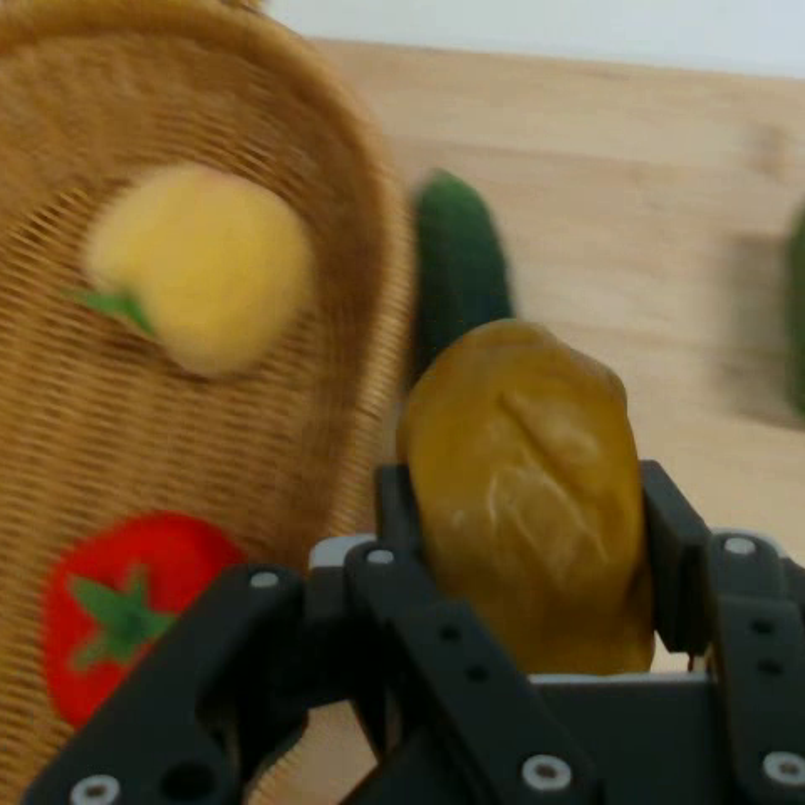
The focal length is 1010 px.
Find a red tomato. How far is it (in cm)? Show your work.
Location: (128, 607)
Edge pixels: (45, 670), (189, 518)
Size in the image = sqrt((189 - 45)**2 + (670 - 518)**2) = 209 px
Real size ~ 6.5 cm
Depth = focal length * real size / size in the image = 1010 * 6.5 / 209 = 31.4 cm
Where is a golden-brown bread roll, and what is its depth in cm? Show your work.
Location: (532, 495)
Edge pixels: (419, 518), (641, 486)
Size in the image = sqrt((641 - 419)**2 + (518 - 486)**2) = 224 px
Real size ~ 3.8 cm
Depth = focal length * real size / size in the image = 1010 * 3.8 / 224 = 17.1 cm
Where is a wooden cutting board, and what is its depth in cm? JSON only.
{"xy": [658, 168], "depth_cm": 41.0}
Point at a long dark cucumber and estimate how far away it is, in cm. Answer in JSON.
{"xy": [460, 270], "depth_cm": 36.6}
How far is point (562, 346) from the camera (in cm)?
19.6
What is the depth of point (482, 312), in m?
0.359
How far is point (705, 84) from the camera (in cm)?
41.8
